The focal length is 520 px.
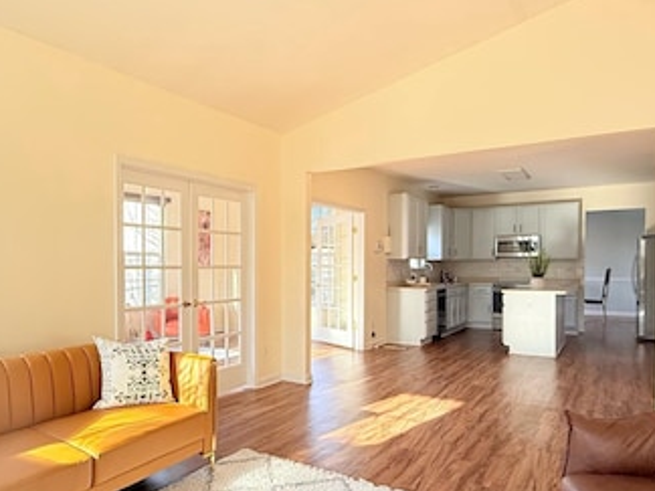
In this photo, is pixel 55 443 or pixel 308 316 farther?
pixel 308 316

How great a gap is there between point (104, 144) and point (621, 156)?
533cm

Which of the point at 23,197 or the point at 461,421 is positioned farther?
the point at 461,421

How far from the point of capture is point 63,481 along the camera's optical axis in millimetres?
2058

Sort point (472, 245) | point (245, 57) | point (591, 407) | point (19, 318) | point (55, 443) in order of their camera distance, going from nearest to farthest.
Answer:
1. point (55, 443)
2. point (19, 318)
3. point (245, 57)
4. point (591, 407)
5. point (472, 245)

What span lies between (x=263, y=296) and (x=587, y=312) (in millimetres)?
9286

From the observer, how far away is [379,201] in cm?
796

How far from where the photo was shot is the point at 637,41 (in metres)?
4.28

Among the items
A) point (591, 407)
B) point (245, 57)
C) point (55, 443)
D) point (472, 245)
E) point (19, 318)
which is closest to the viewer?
point (55, 443)

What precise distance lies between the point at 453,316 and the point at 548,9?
592cm

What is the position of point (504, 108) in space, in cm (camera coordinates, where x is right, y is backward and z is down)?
(133, -465, -108)

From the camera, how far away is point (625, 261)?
489 inches

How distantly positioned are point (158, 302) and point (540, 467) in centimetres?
288

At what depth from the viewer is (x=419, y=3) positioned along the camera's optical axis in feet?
12.7

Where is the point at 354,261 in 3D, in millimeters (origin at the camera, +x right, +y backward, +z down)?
(308, -7605, 244)

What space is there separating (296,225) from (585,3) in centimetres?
289

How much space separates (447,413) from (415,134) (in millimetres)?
2422

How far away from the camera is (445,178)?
7.98 m

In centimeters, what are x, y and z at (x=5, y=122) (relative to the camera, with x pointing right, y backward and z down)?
(-194, -286, -75)

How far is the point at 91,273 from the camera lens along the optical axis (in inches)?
135

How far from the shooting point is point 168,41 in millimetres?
3519

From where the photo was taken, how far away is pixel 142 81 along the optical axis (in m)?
3.91

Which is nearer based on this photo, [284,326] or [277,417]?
[277,417]
